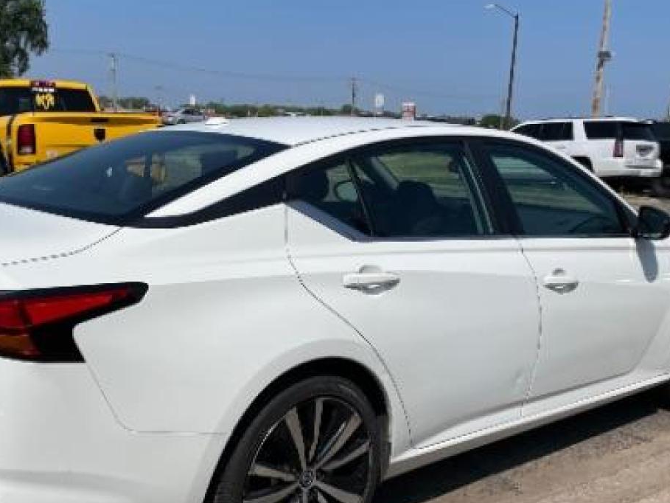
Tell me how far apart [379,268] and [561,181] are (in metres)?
1.50

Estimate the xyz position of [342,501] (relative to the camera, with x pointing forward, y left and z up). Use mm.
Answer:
(3173, -25, -893)

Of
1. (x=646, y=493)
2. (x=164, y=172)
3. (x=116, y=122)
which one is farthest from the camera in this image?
(x=116, y=122)

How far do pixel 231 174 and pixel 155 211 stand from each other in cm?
33

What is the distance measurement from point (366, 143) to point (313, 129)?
0.25m

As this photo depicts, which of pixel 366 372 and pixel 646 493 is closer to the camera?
pixel 366 372

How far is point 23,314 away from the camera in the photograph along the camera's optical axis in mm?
2390

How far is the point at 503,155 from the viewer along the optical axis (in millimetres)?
4005

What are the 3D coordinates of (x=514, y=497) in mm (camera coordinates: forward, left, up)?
(3892, -768, -1061)

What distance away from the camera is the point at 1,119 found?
34.2 feet

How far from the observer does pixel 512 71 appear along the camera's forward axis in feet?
158

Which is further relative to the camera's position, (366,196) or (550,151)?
(550,151)

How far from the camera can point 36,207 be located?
123 inches

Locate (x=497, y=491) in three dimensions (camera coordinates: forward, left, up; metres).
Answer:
(3.95, -0.71, -1.05)

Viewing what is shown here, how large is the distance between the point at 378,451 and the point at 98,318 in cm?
127

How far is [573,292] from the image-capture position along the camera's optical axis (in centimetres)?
399

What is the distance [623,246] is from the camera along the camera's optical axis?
172 inches

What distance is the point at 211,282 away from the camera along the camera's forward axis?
2.72 metres

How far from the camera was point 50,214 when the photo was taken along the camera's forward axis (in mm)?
2991

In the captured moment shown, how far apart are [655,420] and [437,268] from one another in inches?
90.5

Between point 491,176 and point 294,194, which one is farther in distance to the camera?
point 491,176

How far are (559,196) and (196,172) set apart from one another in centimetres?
190

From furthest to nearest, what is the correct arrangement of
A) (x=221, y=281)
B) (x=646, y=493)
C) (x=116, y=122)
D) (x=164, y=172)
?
(x=116, y=122), (x=646, y=493), (x=164, y=172), (x=221, y=281)
